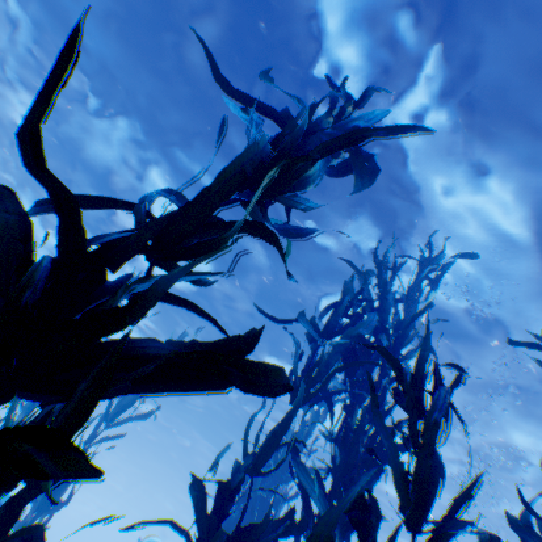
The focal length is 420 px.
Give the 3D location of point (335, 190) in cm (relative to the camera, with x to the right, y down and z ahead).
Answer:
(163, -207, 1058)

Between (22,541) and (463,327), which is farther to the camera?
(463,327)

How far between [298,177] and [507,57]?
734 centimetres

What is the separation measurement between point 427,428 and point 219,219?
1487 mm

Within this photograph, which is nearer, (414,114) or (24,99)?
(414,114)

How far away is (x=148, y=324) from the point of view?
1922cm

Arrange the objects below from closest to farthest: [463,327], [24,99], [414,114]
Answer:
[414,114] → [463,327] → [24,99]

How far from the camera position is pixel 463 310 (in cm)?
1139

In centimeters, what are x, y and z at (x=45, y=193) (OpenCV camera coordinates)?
(-867, -302, 1595)

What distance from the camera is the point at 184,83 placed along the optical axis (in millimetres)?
10313

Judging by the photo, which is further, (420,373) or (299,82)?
(299,82)

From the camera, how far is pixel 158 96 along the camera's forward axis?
10.9 m

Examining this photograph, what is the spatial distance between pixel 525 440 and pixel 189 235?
15.7 m

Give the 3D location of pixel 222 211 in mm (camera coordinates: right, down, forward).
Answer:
(-1490, -1841, 12703)

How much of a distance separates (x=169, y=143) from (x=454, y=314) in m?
9.28

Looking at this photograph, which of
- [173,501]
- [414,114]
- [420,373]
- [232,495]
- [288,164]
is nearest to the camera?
[288,164]

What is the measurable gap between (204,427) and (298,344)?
72.3ft

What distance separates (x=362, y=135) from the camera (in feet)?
7.13

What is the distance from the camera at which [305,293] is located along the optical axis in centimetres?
1355

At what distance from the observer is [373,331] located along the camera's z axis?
4.77m

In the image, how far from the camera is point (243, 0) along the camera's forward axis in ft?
27.7

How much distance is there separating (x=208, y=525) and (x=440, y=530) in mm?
1481

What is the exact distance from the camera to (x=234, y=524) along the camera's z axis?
686 cm
